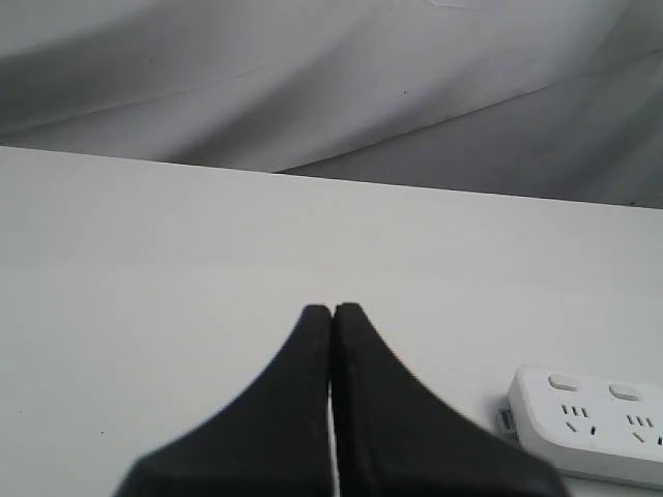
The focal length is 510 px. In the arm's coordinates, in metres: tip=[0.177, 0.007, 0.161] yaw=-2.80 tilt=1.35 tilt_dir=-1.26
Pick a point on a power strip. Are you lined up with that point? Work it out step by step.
Power strip: at (589, 419)
Going straight down, the gripper lands: below the image
Gap right in the image ≈ 0.182 m
Gap up in the image ≈ 0.122 m
Image right, in the arm's axes = (cos(yaw), sin(yaw)) = (cos(-2.80), sin(-2.80)) = (-0.942, -0.335)
Image up, in the arm's axes = (-sin(yaw), cos(yaw)) = (0.335, -0.942)
Move = gap right · image right + gap up · image up = 0.182 · (-0.942, -0.335) + 0.122 · (0.335, -0.942) = (-0.131, -0.176) m
Target = tip + move = (0.177, 0.007) + (-0.131, -0.176) = (0.046, -0.169) m
Distance to move = √((-0.131)² + (-0.176)²) = 0.219 m
Lined up (within 0.02 m)? 0.219 ≥ 0.02, so no
